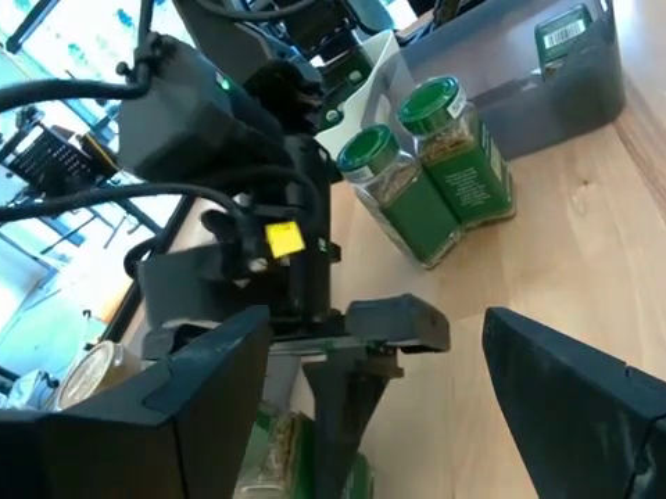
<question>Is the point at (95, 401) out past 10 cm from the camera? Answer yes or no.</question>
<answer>No</answer>
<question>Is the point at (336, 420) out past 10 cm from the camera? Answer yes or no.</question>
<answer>Yes</answer>
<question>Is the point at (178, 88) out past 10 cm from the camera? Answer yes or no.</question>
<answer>Yes</answer>
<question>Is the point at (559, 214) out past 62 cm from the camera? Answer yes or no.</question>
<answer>No</answer>
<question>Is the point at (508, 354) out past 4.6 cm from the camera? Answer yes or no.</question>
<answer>Yes</answer>
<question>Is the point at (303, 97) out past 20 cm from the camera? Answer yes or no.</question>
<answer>Yes</answer>
